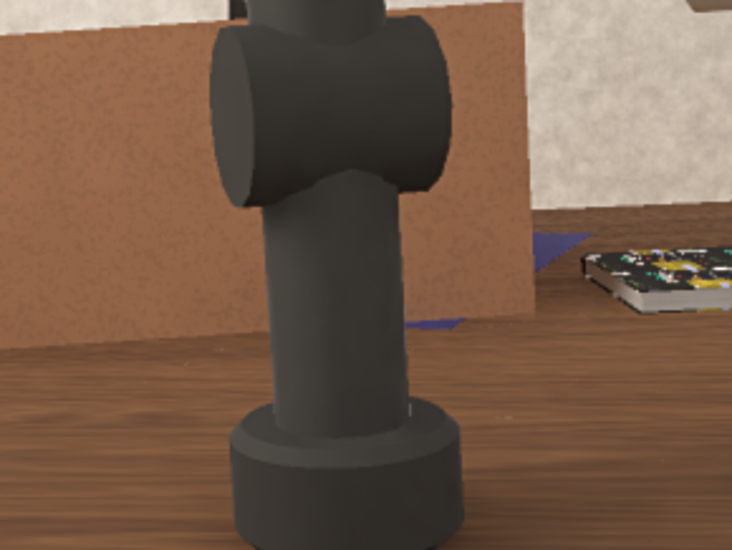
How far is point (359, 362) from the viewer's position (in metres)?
0.354

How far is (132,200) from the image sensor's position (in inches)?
25.57

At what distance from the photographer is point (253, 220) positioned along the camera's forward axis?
25.96 inches

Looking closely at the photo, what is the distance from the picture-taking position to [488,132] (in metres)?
0.668

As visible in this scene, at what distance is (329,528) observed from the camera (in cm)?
34.6

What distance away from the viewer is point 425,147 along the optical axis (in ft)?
1.141

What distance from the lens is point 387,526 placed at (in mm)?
348

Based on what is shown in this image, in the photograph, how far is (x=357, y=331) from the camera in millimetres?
353

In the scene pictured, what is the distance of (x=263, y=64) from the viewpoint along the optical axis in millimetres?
331
